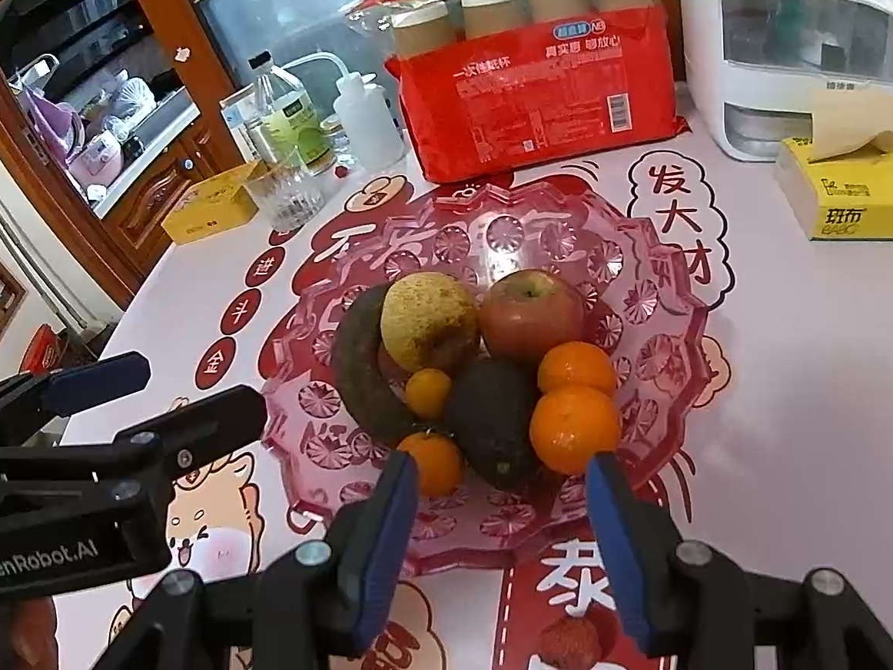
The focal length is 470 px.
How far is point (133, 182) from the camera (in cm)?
109.9
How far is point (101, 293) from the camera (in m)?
1.060
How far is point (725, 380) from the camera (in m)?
0.283
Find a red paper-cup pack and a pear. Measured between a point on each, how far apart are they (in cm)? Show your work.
Red paper-cup pack: at (539, 112), depth ≈ 42.3 cm
Pear: at (427, 320), depth ≈ 28.2 cm
Offset across the image ≈ 22.7 cm
Depth offset = 42.3 - 28.2 = 14.1 cm
Distance = √(offset across the image² + depth offset²) = √(22.7² + 14.1²) = 26.7 cm
